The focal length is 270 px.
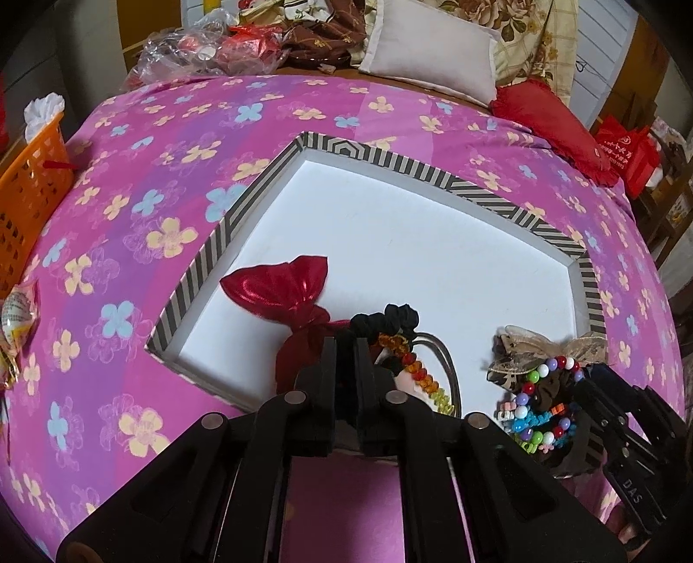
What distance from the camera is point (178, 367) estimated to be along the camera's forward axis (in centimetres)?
13.7

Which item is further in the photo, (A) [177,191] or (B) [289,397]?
(A) [177,191]

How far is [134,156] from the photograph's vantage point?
0.821 ft

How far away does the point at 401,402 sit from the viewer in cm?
7.3

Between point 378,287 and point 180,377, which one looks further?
point 378,287

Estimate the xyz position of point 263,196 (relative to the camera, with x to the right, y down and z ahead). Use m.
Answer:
(-0.064, -0.070, 0.200)

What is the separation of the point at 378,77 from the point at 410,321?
69.6 cm

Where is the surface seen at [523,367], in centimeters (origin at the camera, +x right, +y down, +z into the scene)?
(12.4, 5.8, 14.7)

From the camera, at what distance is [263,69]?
1.431 feet

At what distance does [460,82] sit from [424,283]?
693 millimetres

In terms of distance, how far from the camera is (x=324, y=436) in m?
0.064

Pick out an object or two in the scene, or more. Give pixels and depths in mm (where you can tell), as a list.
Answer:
- rainbow bead string (418, 375)
- red bow (277, 290): 159 mm
- black scrunchie (399, 314): 151 mm
- striped box (381, 154): 223 mm

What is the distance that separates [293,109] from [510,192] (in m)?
0.321

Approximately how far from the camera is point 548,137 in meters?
0.430

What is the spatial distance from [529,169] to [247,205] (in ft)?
1.425

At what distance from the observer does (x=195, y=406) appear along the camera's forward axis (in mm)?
137

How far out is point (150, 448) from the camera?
0.380 ft

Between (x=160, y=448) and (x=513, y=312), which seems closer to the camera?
(x=160, y=448)
